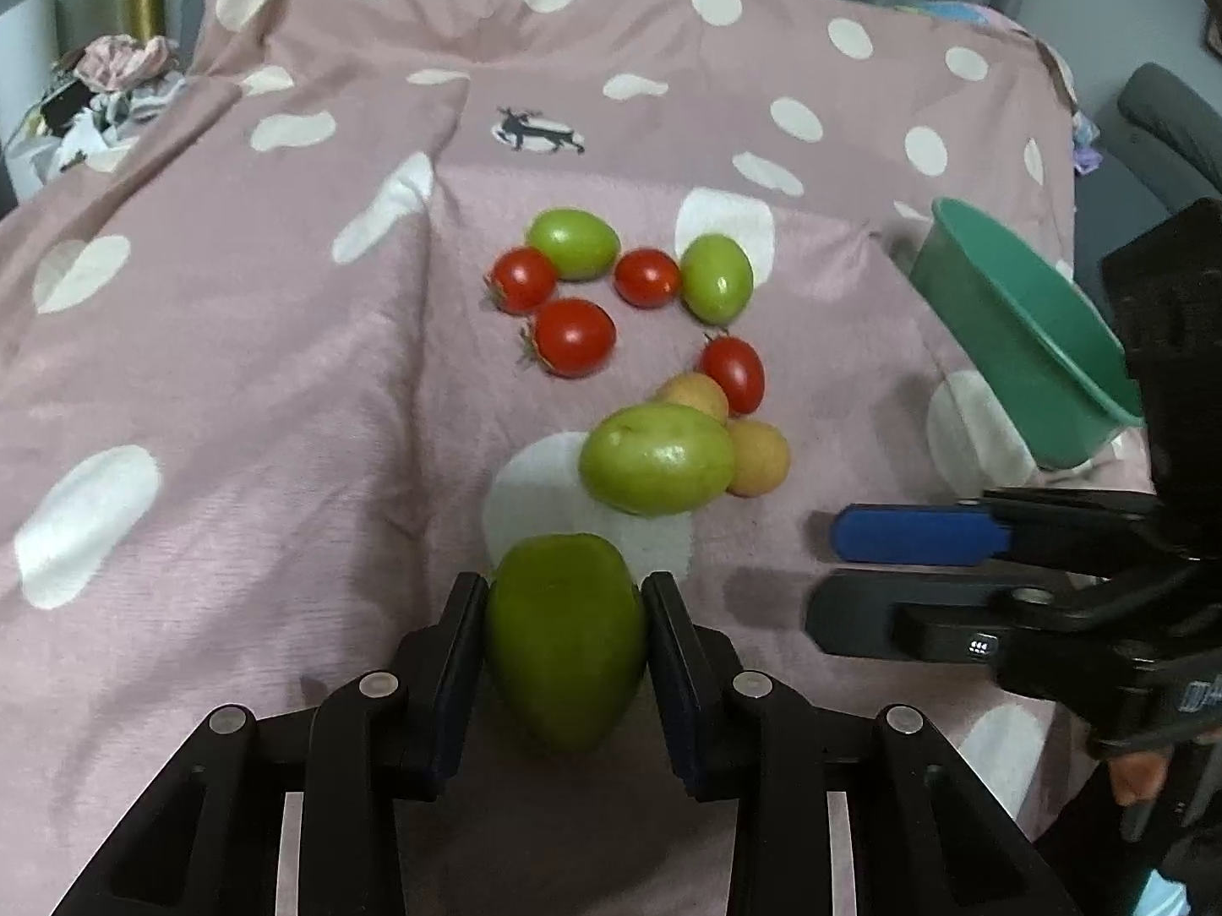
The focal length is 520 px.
<question>i wonder if the dark green fruit @ (565, 640) is wider than 2in</question>
<answer>No</answer>
<question>Is the red tomato @ (734, 375) nearer to the camera than the dark green fruit @ (565, 640), or the other way round?</question>
<answer>dark green fruit</answer>
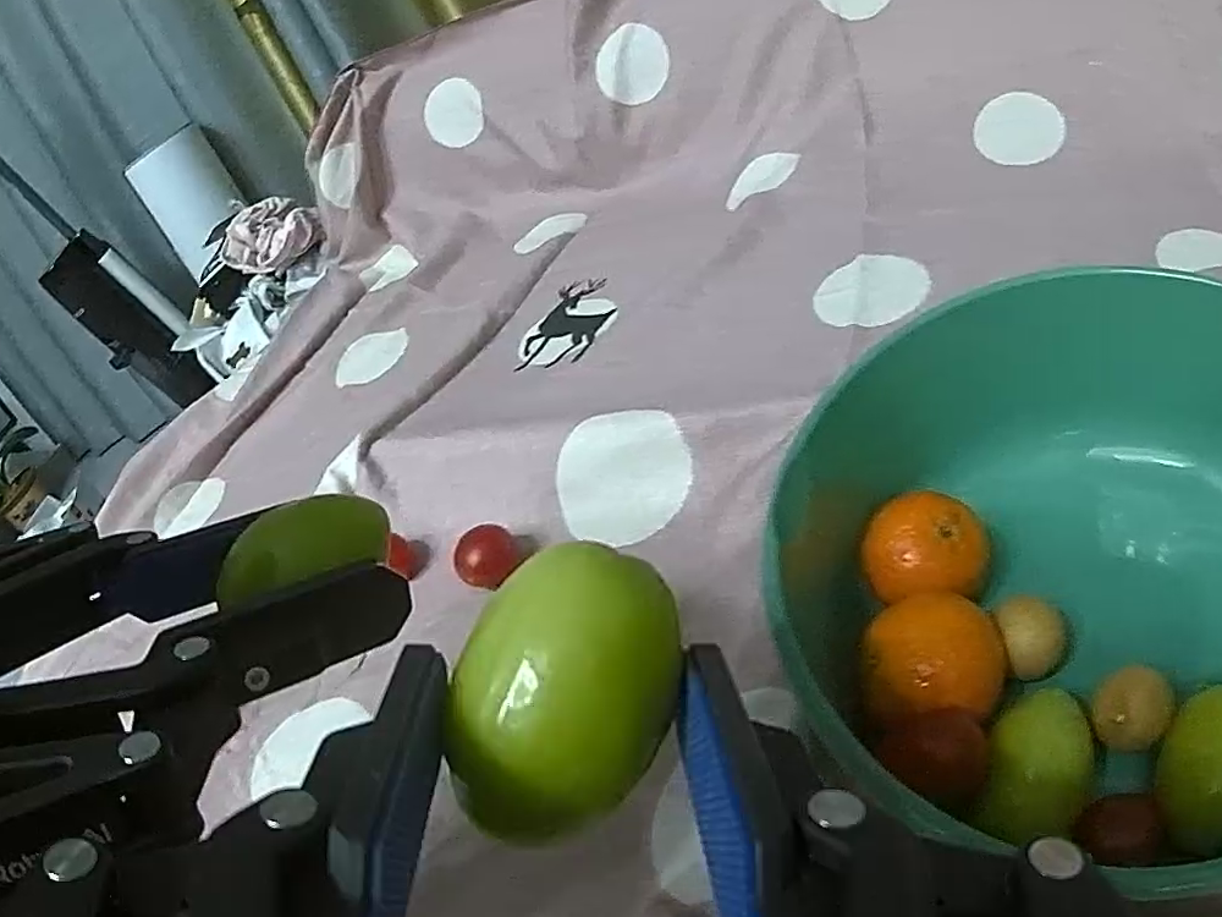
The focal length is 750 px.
<question>i wonder if the light green mango @ (560, 696) is wider than 0.5in</question>
<answer>Yes</answer>
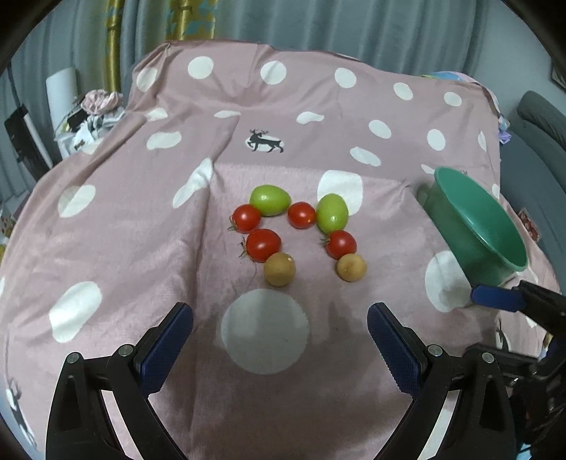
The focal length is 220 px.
<question>i wonder if the green fruit @ (270, 199) is wider than 3in</question>
<answer>No</answer>
